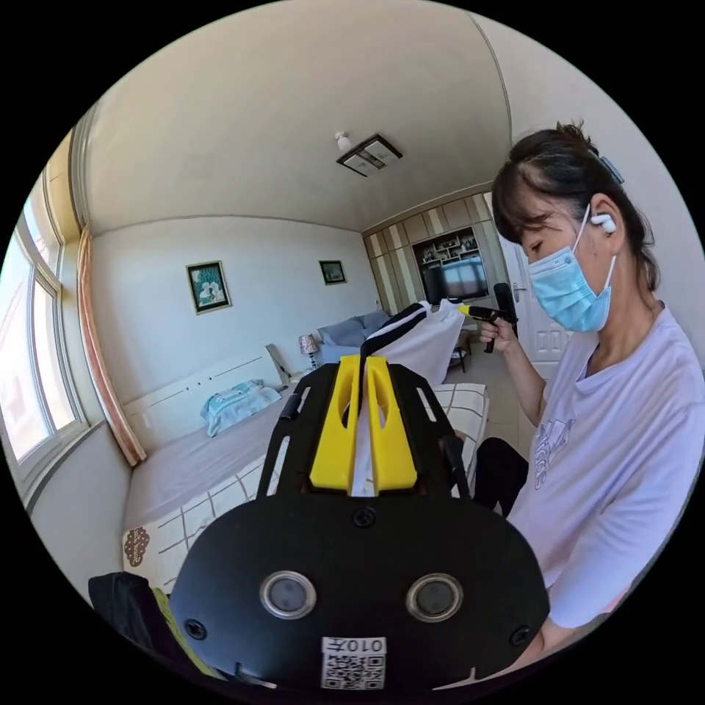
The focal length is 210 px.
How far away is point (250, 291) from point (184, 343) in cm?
110.3

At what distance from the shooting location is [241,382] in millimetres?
2277

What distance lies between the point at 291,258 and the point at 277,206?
88.3cm

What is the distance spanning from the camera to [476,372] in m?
2.655

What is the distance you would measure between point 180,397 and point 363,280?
3947 millimetres

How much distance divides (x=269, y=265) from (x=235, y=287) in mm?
659

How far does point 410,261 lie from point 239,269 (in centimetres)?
339.2

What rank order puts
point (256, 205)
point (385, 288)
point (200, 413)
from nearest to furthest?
point (200, 413) < point (256, 205) < point (385, 288)

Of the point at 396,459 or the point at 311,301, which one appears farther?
the point at 311,301

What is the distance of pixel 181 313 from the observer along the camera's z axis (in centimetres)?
182.6

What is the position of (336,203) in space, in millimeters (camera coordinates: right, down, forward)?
(-331, -2722, 2978)

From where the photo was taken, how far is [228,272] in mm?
2256

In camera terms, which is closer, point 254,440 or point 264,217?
point 254,440

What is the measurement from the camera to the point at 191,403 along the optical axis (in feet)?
5.984

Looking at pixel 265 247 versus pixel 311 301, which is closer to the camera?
pixel 265 247

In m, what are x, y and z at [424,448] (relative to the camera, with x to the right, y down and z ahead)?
(0.025, 0.032, 0.070)

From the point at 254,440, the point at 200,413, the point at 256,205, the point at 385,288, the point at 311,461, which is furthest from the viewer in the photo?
the point at 385,288

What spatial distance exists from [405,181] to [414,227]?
1.252 meters

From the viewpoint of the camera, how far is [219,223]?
2.143m

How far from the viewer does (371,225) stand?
13.729 feet

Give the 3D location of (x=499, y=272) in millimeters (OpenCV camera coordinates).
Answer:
(2726, -1657, 3137)

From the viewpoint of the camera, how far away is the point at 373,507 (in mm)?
49

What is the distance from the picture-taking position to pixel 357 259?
424.1cm
